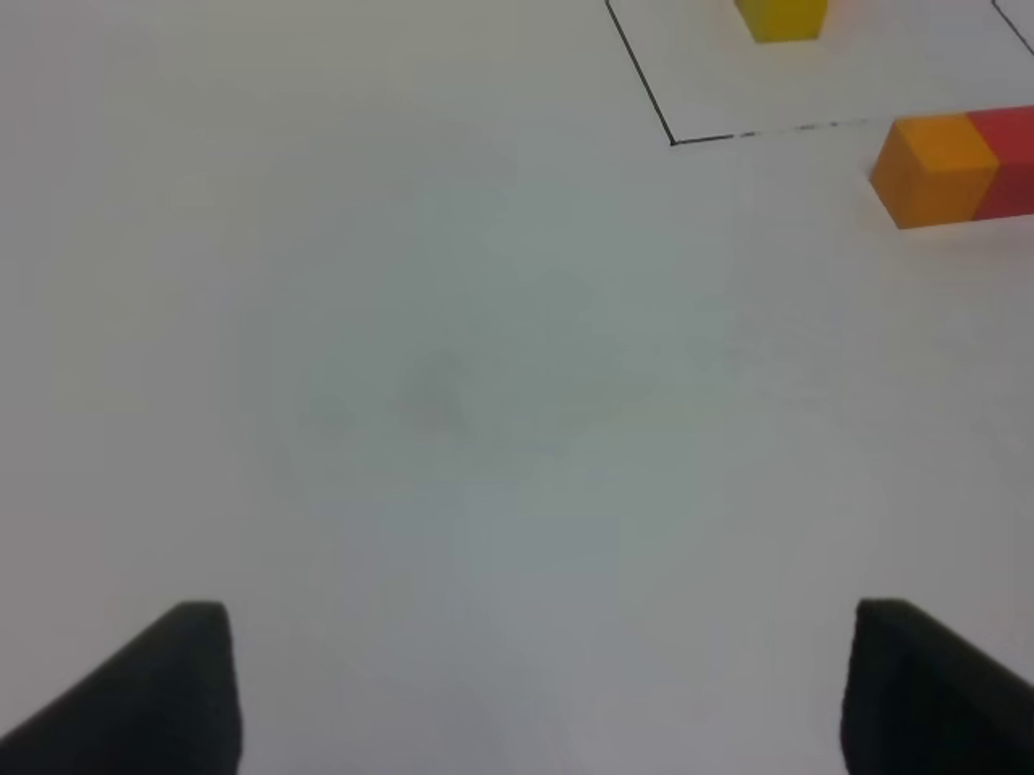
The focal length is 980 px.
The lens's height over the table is 35.2 cm.
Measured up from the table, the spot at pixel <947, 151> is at 3.7 cm.
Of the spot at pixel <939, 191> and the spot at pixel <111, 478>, the spot at pixel <111, 478> is lower.
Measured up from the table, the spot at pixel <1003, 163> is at 3.8 cm.
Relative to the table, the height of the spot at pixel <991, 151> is 3.7 cm.
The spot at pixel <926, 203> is 1.6 cm above the table.
